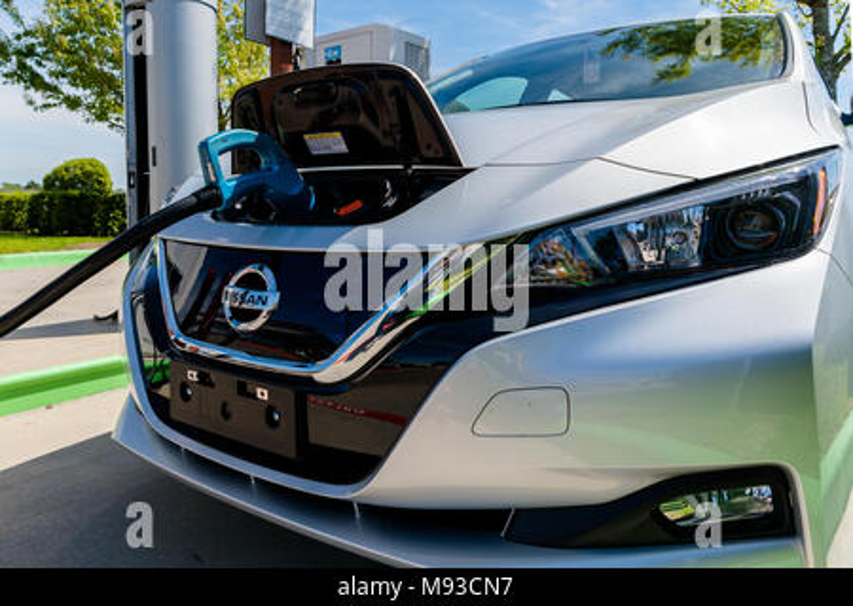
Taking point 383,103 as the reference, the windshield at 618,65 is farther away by 0.60 m.
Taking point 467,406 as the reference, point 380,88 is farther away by 0.31 m.
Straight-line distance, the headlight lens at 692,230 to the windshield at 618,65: 1.01 m.
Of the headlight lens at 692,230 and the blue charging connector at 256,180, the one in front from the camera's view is the headlight lens.
